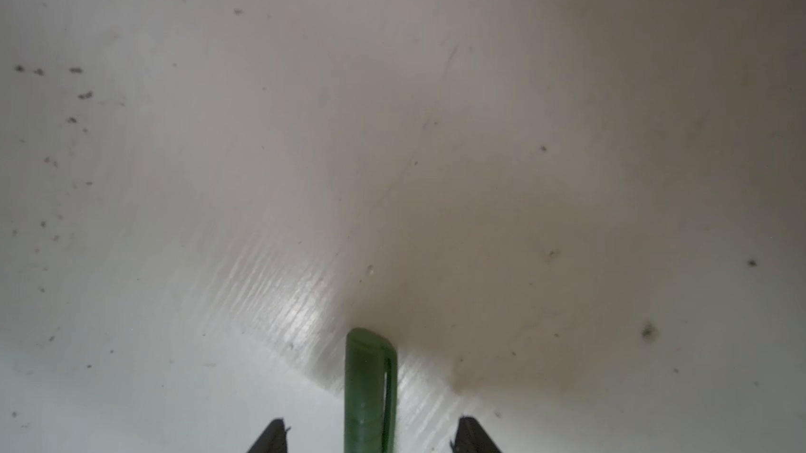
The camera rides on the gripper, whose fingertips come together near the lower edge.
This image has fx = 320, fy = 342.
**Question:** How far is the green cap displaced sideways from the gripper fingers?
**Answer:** Left 0.2 cm

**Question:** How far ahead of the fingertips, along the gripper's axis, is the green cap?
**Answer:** 0.9 cm

